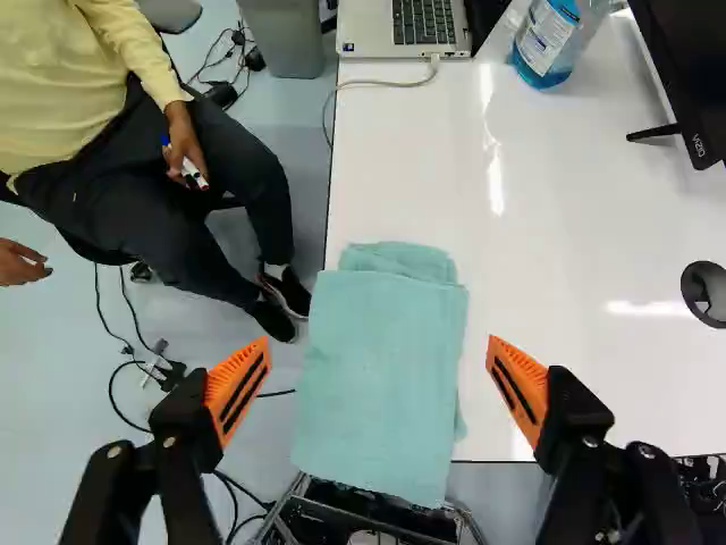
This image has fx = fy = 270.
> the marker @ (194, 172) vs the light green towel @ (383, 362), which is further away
marker
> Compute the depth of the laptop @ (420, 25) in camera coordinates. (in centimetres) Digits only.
45.0
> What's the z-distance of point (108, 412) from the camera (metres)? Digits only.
1.023
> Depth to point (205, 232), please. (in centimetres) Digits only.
68.2
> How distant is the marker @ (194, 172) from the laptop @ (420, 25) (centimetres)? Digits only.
53.0
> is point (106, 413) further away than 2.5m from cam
No.
